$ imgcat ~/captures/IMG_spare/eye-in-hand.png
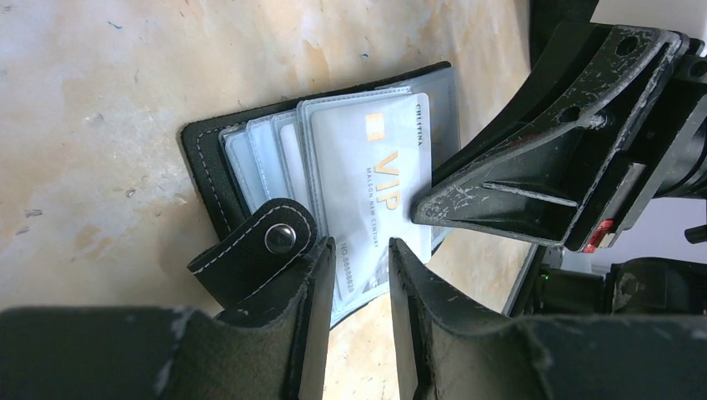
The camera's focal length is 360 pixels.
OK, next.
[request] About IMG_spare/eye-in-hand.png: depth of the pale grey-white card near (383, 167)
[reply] 0.156 m
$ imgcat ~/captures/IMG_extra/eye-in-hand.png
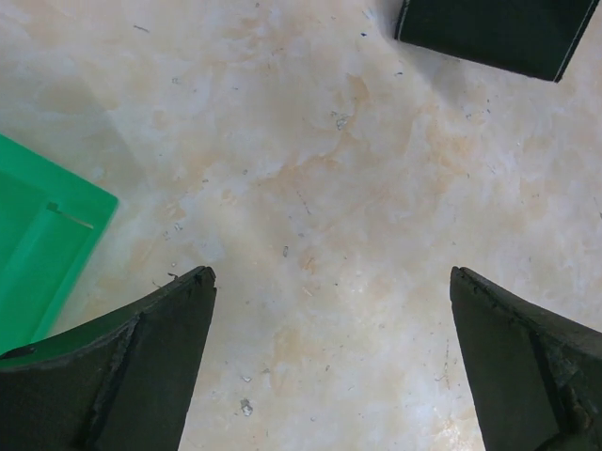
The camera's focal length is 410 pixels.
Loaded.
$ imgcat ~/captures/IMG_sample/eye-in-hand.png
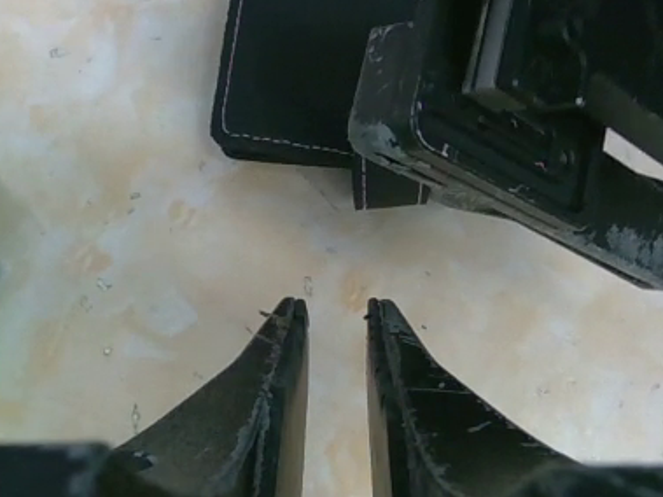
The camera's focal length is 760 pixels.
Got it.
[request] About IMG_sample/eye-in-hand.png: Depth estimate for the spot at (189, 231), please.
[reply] 0.224 m
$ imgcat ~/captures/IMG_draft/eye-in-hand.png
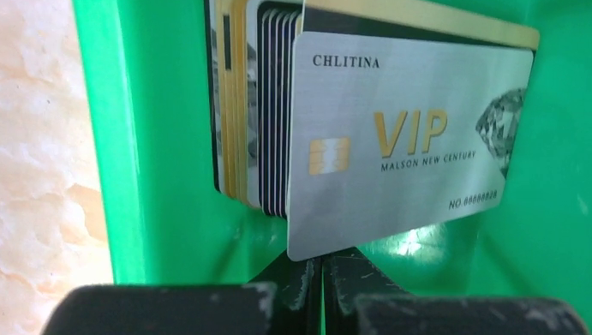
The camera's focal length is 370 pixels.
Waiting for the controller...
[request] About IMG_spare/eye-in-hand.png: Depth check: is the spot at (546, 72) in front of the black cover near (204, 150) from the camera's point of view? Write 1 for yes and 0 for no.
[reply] 0
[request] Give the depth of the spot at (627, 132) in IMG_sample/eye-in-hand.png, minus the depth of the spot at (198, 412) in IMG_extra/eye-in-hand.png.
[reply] -0.078 m
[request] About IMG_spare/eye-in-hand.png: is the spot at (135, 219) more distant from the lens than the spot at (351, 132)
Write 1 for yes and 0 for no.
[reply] 0
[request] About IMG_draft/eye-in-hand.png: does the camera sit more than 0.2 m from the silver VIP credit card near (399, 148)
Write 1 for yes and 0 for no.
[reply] 0
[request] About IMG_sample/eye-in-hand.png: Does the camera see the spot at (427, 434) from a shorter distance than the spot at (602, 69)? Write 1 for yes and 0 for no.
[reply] 1
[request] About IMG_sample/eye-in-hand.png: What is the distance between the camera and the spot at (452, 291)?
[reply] 0.232 m
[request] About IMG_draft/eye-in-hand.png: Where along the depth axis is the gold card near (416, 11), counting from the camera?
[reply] 0.088 m
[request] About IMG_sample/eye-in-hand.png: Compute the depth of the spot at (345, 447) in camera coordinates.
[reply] 0.212 m
